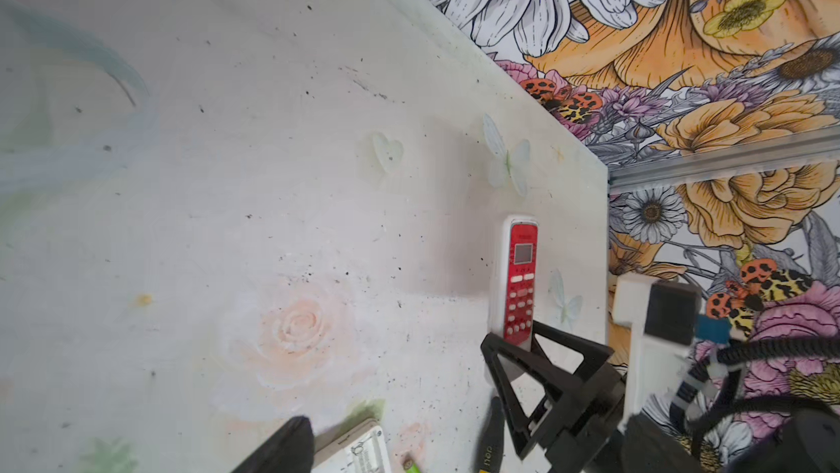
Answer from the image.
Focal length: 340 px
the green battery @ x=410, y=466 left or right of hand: left
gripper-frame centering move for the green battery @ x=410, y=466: left: 5.2 cm; down: 21.6 cm
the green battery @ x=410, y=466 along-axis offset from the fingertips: 12.8 cm
